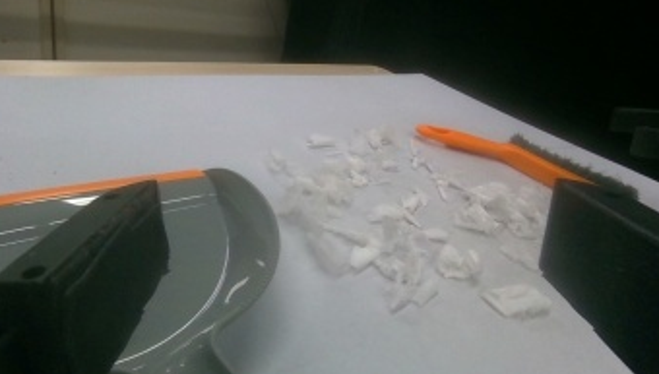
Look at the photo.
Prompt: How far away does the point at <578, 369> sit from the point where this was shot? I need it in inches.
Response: 9.1 in

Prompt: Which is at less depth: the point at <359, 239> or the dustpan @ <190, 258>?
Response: the dustpan @ <190, 258>

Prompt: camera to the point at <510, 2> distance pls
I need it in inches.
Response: 45.2 in

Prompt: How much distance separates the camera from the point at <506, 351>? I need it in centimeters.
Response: 22.7 cm

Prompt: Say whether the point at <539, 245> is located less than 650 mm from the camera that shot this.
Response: yes

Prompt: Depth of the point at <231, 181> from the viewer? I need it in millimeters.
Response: 265 mm

